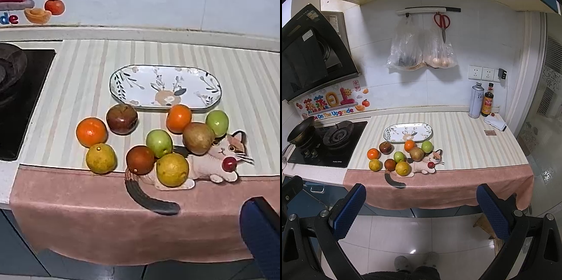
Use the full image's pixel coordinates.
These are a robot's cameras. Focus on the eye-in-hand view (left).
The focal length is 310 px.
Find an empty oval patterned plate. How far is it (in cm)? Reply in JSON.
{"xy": [165, 87], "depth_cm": 77.3}
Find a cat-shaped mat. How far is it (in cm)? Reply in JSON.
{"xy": [216, 163], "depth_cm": 61.0}
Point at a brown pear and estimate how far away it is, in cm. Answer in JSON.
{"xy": [198, 138], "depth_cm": 59.9}
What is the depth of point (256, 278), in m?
1.06
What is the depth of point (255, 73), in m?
0.83
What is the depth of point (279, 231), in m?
0.08
